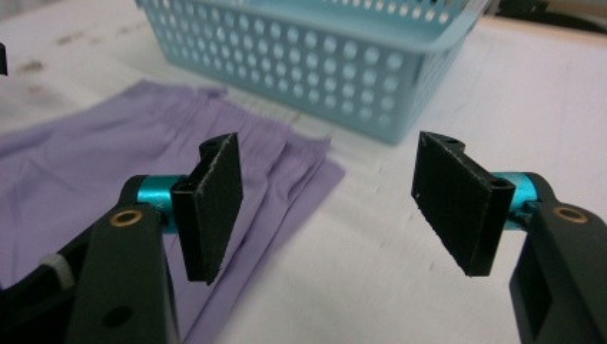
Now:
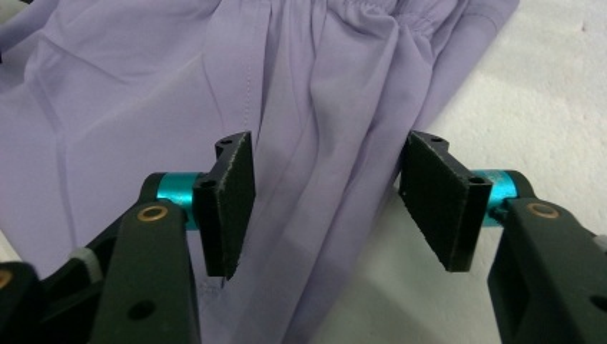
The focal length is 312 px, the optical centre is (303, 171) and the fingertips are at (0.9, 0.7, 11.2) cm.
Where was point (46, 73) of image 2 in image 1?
[23, 185]
